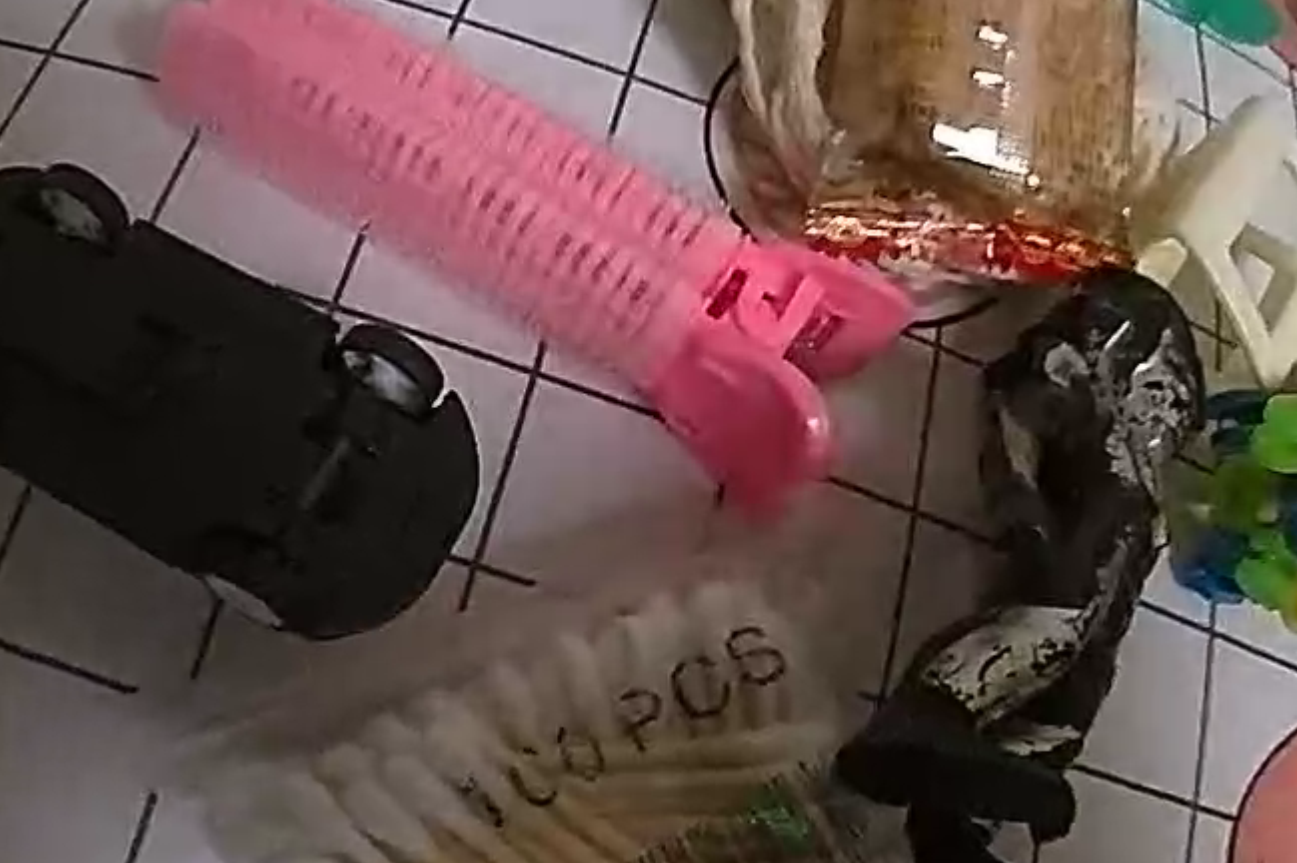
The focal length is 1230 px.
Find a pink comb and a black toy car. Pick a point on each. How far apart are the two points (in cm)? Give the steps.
Pink comb: at (362, 122), depth ≈ 14.6 cm
Black toy car: at (184, 402), depth ≈ 12.9 cm
Offset in the image plane ≈ 4.2 cm
Depth offset = 14.6 - 12.9 = 1.7 cm
Distance = √(offset in the image plane² + depth offset²) = √(4.2² + 1.7²) = 4.5 cm
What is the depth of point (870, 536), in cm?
16.8
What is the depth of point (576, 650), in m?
0.131
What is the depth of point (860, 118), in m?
0.159
